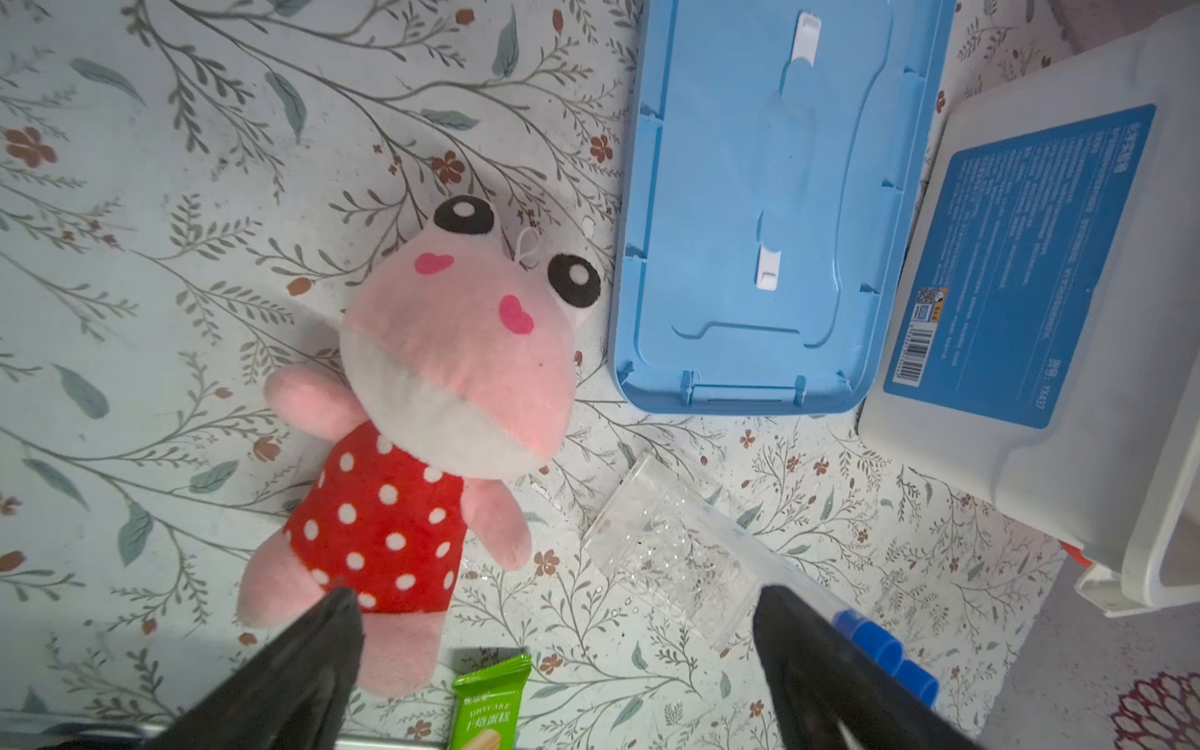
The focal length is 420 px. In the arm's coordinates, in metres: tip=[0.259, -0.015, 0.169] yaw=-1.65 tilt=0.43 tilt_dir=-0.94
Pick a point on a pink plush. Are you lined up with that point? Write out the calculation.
Pink plush: at (452, 417)
Where the gripper would land: (490, 460)
Error right in the picture ≈ -0.016 m
Error up in the picture ≈ 0.020 m
Picture right, in the arm's axes = (cos(yaw), sin(yaw)) = (cos(-1.65), sin(-1.65)) = (-0.079, -0.997)
Picture up, in the arm's axes = (-sin(yaw), cos(yaw)) = (0.997, -0.079)
Move = error right · picture right + error up · picture up = -0.016 · (-0.079, -0.997) + 0.020 · (0.997, -0.079) = (0.021, 0.014) m
New position = tip + move = (0.259, -0.015) + (0.021, 0.014) = (0.280, -0.001) m
Distance to move = √(0.021² + 0.014²) = 0.025 m
Lined up (within 0.02 m)? 0.025 ≥ 0.02, so no
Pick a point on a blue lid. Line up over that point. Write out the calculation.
Blue lid: at (777, 149)
Where the gripper would land: (490, 460)
Error right in the picture ≈ 0.213 m
Error up in the picture ≈ 0.152 m
Picture right, in the arm's axes = (cos(yaw), sin(yaw)) = (cos(-1.65), sin(-1.65)) = (-0.079, -0.997)
Picture up, in the arm's axes = (-sin(yaw), cos(yaw)) = (0.997, -0.079)
Move = error right · picture right + error up · picture up = 0.213 · (-0.079, -0.997) + 0.152 · (0.997, -0.079) = (0.135, -0.224) m
New position = tip + move = (0.259, -0.015) + (0.135, -0.224) = (0.394, -0.239) m
Distance to move = √(0.135² + (-0.224)²) = 0.262 m
Lined up before the move (within 0.02 m)? 0.262 ≥ 0.02, so no
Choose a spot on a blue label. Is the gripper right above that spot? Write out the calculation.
Blue label: at (1031, 201)
Where the gripper would land: (490, 460)
Error right in the picture ≈ 0.362 m
Error up in the picture ≈ 0.118 m
Picture right, in the arm's axes = (cos(yaw), sin(yaw)) = (cos(-1.65), sin(-1.65)) = (-0.079, -0.997)
Picture up, in the arm's axes = (-sin(yaw), cos(yaw)) = (0.997, -0.079)
Move = error right · picture right + error up · picture up = 0.362 · (-0.079, -0.997) + 0.118 · (0.997, -0.079) = (0.089, -0.370) m
New position = tip + move = (0.259, -0.015) + (0.089, -0.370) = (0.348, -0.385) m
Distance to move = √(0.089² + (-0.370)²) = 0.381 m
Lined up (within 0.02 m)? 0.381 ≥ 0.02, so no
